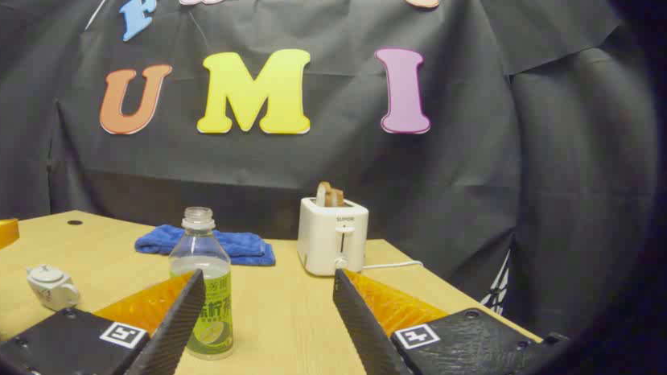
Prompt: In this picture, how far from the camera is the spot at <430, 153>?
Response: 29.7 in

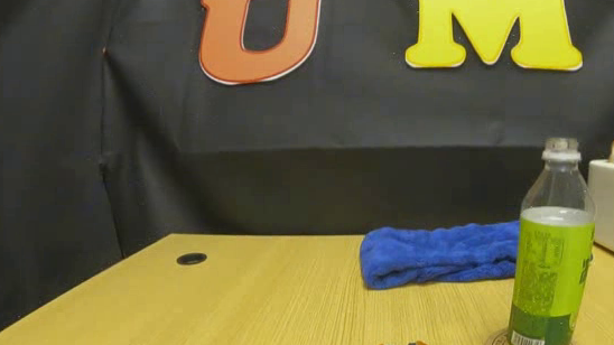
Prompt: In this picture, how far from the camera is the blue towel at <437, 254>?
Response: 16.2 in

